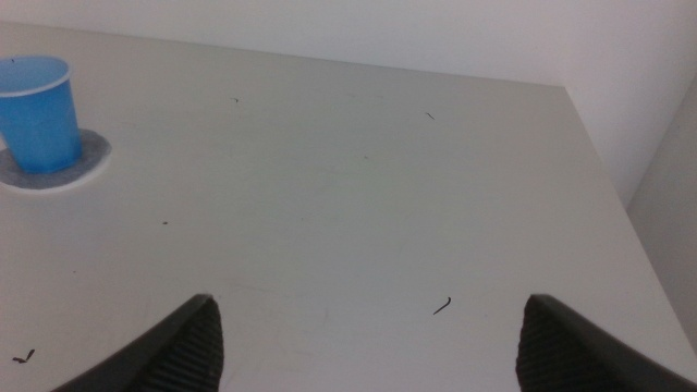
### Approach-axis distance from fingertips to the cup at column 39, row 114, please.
About 26.7 centimeters along the axis.

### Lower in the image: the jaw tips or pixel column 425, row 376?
Pixel column 425, row 376 is lower in the image.

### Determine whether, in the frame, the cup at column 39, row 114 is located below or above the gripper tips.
In the frame, the cup at column 39, row 114 is above the gripper tips.

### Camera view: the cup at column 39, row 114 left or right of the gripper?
left

